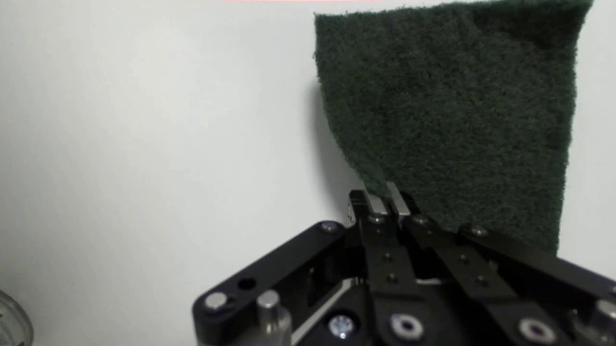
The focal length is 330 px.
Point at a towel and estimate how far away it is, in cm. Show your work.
Position in the image: (456, 115)
Edge pixels: (321, 90), (571, 126)
Size in pixels = √((571 - 321)² + (126 - 90)²) = 253 px
Actual size ≈ 11.8 cm
Depth = focal length · actual size / size in pixels = 330 · 11.8 / 253 = 15.4 cm
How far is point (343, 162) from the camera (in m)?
0.182
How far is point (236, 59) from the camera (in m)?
0.172
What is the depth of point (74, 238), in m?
0.226
